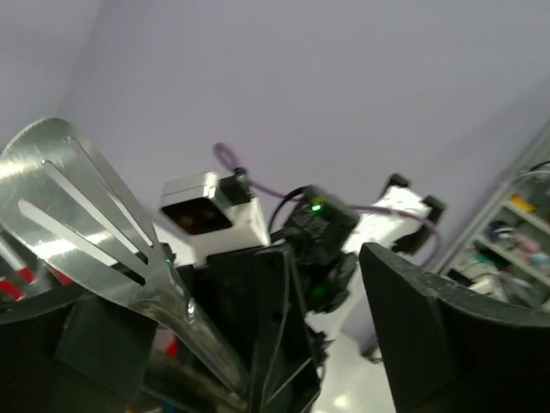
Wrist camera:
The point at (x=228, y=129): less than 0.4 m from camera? No.
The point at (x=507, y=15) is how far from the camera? Roughly 0.666 m.
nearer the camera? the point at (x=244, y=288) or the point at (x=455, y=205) The point at (x=244, y=288).
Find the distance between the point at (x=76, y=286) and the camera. Roughly 0.092 m.
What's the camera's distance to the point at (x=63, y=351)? Roughly 0.075 m.
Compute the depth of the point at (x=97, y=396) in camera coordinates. Roughly 0.089 m.
